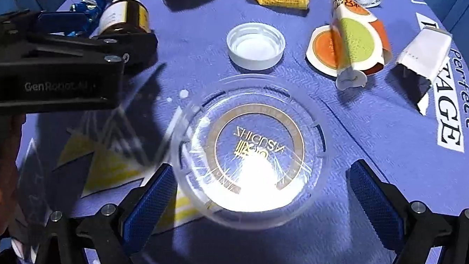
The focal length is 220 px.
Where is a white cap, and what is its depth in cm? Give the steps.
Position in the image: (255, 45)
Edge pixels: (227, 46), (285, 46)
Apparent span = 285 - 227 = 58 px
Physical span ≈ 4.0 cm
Distance = focal length · physical span / apparent span = 220 · 4.0 / 58 = 15.2 cm
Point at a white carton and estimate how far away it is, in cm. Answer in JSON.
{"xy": [425, 59], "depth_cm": 12.3}
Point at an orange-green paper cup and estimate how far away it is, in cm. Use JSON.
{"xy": [351, 38], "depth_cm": 11.8}
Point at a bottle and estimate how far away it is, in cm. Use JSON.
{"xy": [124, 13], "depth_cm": 11.8}
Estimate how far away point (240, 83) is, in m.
0.14
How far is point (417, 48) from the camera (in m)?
0.13
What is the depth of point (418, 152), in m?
0.12
